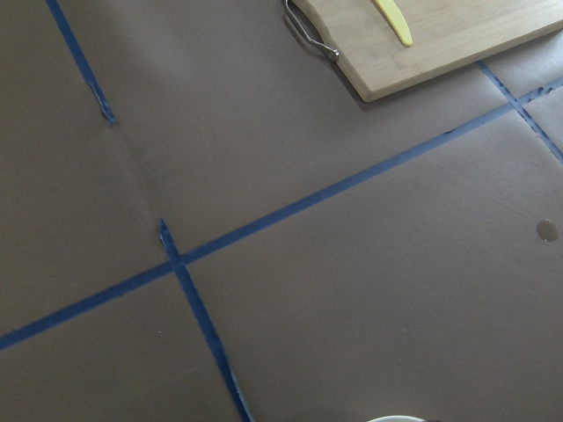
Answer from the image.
I'd like to know the distance between pixel (190,104) and pixel (144,249).
A: 0.079 m B: 0.150 m
B

I'd like to know the distance between pixel (512,52) and pixel (287,145).
A: 0.168 m B: 0.320 m C: 0.088 m D: 0.609 m
B

I'd like to know the distance between pixel (180,163) and pixel (249,48).
A: 0.285 m B: 0.155 m
B

Find the depth of pixel (180,163).
A: 0.185 m B: 0.367 m C: 0.093 m D: 0.729 m
B

Pixel (249,48) or pixel (144,249): which one is nearer the camera?
A: pixel (144,249) B: pixel (249,48)
A

Report the depth difference of pixel (287,145) with respect to pixel (129,403).
A: 0.104 m B: 0.391 m C: 0.202 m
A

What depth does the camera see pixel (512,52) at?
A: 0.963 m B: 0.493 m C: 1.879 m D: 0.253 m
B

Along the viewing direction, how far away is pixel (190,104)?
A: 0.394 m B: 0.168 m C: 0.257 m
A

